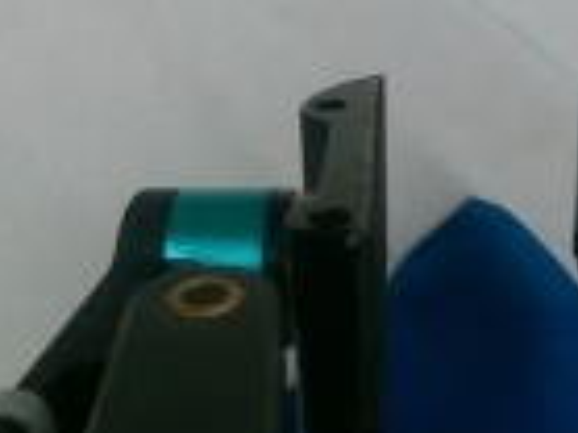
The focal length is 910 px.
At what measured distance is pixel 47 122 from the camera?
0.482ft

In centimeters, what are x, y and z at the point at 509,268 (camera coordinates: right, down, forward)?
(3.1, 0.7, 12.4)

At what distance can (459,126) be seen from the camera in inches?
5.46

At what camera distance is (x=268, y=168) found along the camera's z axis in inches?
5.49

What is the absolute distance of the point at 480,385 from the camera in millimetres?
122

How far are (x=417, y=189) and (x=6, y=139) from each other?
0.07 metres

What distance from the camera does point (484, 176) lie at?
0.14 meters

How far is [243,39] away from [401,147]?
0.108ft

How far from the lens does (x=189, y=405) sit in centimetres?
6.2

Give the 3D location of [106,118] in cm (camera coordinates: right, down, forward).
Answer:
(-2.8, -1.6, 14.6)

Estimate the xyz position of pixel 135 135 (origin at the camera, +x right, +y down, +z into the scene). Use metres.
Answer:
(-0.024, -0.013, 0.144)

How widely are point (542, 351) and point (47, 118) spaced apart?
0.276 feet

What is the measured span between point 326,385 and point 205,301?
0.050 ft

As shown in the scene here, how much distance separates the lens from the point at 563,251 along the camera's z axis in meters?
0.13

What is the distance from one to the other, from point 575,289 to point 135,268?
6.7 cm

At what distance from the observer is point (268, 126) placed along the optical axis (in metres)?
0.14

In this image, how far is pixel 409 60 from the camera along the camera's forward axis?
0.14m
